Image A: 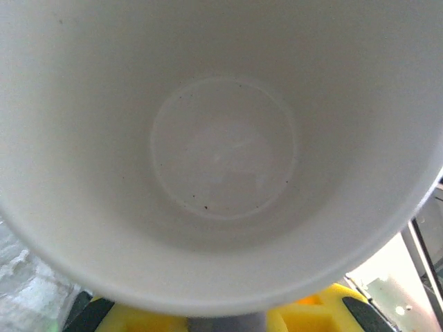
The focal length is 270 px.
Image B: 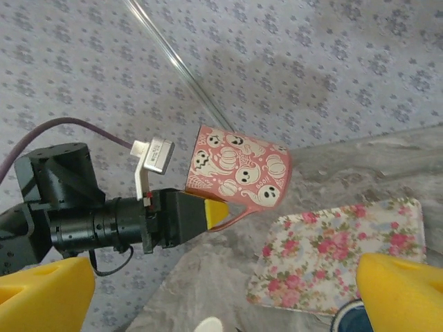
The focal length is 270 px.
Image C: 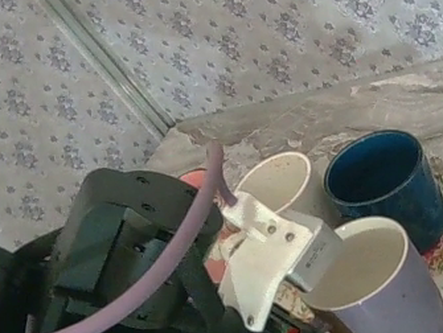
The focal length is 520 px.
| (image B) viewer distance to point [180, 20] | 79.7 cm |
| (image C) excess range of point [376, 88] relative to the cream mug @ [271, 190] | 15.4 cm |
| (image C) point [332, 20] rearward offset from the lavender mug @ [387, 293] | 38.2 cm |
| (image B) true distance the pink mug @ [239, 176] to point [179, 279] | 53.9 cm |
